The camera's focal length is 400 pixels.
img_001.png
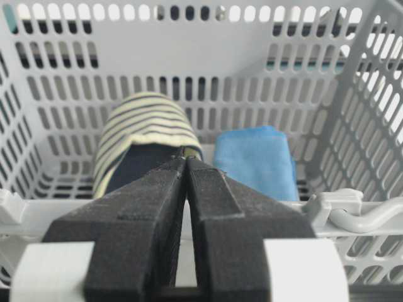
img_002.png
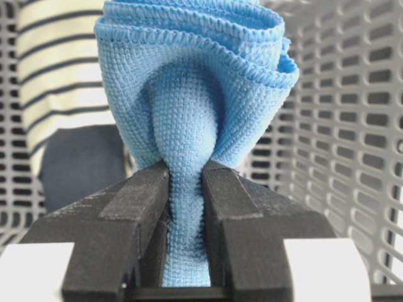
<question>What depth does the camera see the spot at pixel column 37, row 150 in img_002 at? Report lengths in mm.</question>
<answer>350 mm</answer>
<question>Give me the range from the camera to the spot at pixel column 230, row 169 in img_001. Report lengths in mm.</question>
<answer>410 mm</answer>
